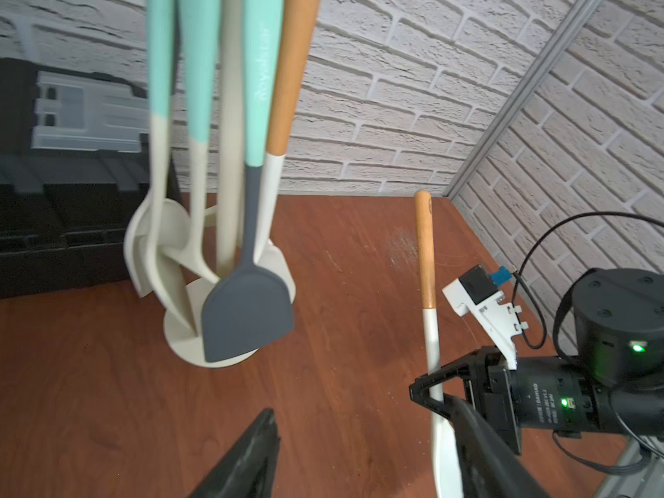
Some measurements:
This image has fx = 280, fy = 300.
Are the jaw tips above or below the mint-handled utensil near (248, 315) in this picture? below
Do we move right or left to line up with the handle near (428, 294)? right
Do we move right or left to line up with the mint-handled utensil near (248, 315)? left
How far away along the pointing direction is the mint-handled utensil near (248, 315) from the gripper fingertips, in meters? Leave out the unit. 0.167
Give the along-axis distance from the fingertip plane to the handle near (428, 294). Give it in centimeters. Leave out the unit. 18.2
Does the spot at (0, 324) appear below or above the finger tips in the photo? above
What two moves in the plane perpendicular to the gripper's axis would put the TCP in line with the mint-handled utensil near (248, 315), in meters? left 0.122, down 0.090
